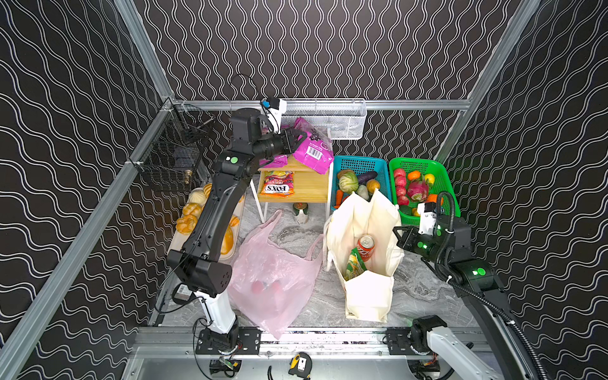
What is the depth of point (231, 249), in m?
0.961
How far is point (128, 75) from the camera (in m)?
0.736
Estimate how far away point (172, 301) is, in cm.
83.4
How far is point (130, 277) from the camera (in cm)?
74.2
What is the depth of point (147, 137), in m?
0.794
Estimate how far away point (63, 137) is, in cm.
52.6
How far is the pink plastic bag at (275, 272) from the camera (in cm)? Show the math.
Edge pixels: (240, 253), (310, 292)
Real size ~ 29.9 cm
Apparent size = sqrt((310 - 240)**2 + (292 - 253)**2) = 80 px
Focal length ~ 240 px
Depth = focal length * real size / apparent size = 240 * 29.9 / 80 = 89.7 cm
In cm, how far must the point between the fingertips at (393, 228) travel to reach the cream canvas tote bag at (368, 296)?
21.7
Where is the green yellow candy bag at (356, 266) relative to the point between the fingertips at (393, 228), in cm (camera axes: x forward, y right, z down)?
9.4, -9.5, 14.3
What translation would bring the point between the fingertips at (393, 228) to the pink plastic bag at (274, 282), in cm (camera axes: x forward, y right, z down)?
15.3, -38.6, 22.1
